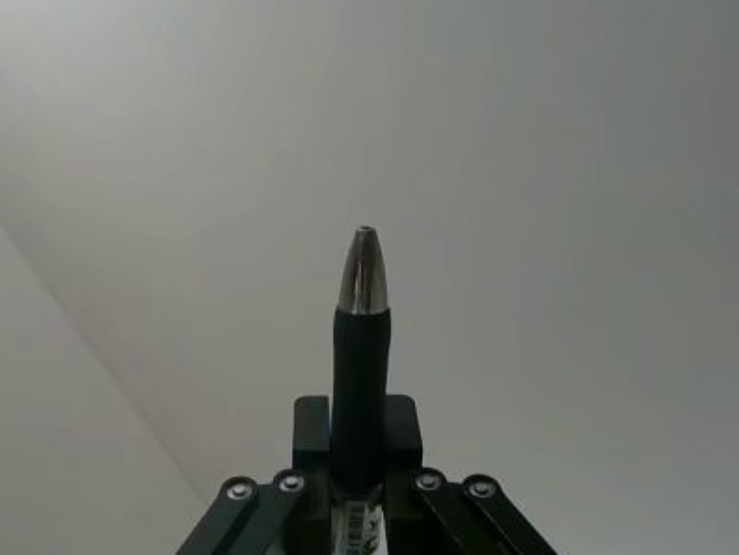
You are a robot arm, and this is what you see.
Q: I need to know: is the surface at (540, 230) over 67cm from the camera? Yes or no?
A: No
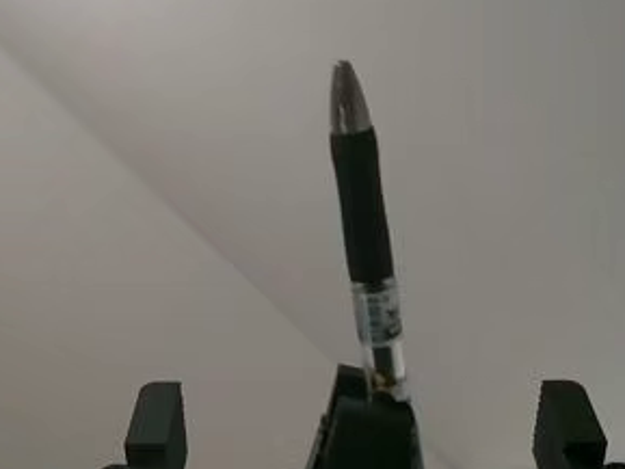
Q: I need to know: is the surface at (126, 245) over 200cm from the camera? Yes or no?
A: No
